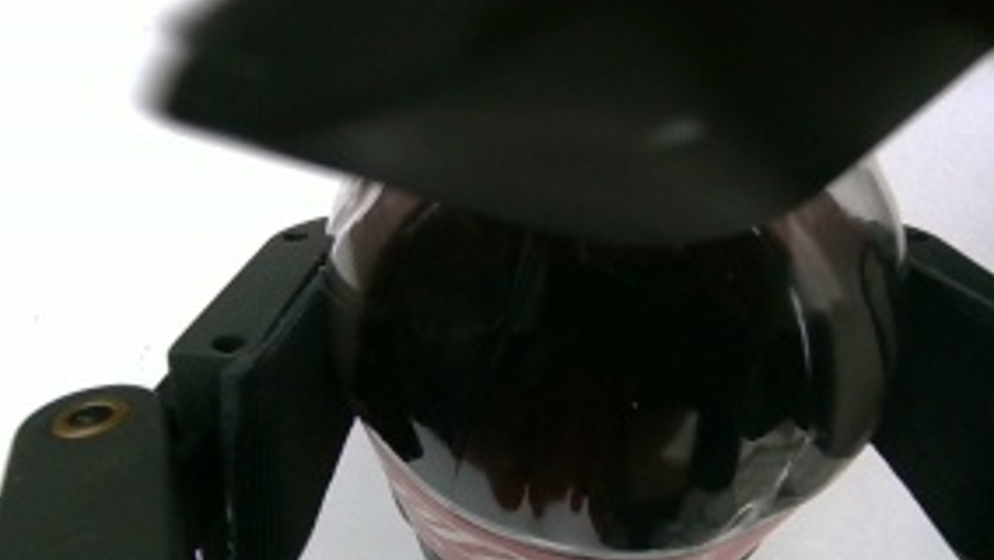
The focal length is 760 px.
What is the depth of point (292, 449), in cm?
8.1
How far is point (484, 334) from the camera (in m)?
0.076
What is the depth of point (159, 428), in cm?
7.0
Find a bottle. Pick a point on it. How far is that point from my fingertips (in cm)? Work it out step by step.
Where the fingertips would meet: at (607, 309), depth ≈ 11.4 cm
Bottle: at (617, 393), depth ≈ 7.5 cm
Forward = object depth - fingertip depth = 7.5 - 11.4 = -3.9 cm
Right of the fingertips ≈ -0.2 cm
Down from the fingertips ≈ 0.6 cm
Distance = √(forward² + right² + down²) = √((-3.9)² + (-0.2)² + 0.6²) = 4.0 cm
